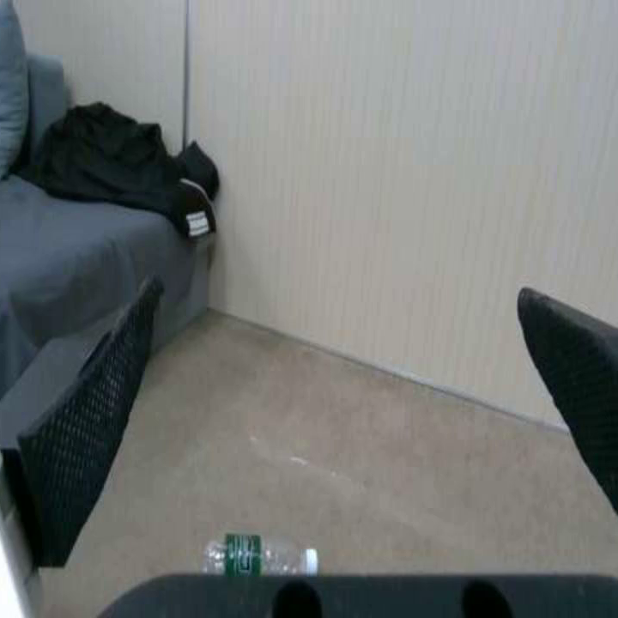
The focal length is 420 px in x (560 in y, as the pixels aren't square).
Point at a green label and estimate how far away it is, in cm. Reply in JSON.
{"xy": [242, 560], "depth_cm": 59.9}
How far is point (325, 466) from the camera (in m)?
0.87
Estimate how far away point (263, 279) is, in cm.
129.8
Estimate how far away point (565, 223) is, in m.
0.99
